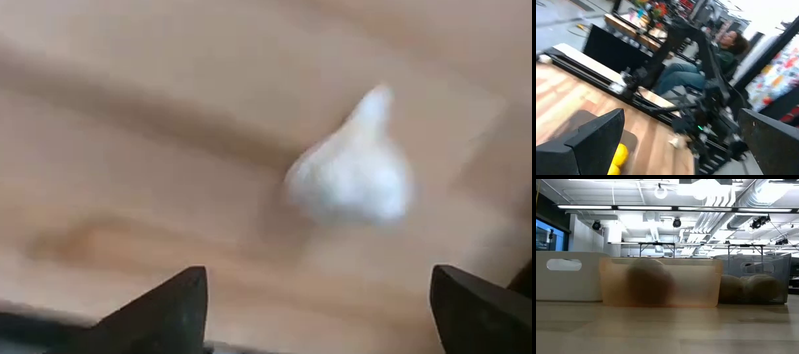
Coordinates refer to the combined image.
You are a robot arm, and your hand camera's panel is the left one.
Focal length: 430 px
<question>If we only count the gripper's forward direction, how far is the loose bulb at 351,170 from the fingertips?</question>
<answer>Close to 15 millimetres.</answer>
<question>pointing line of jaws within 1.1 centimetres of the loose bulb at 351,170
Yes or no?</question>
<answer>No</answer>
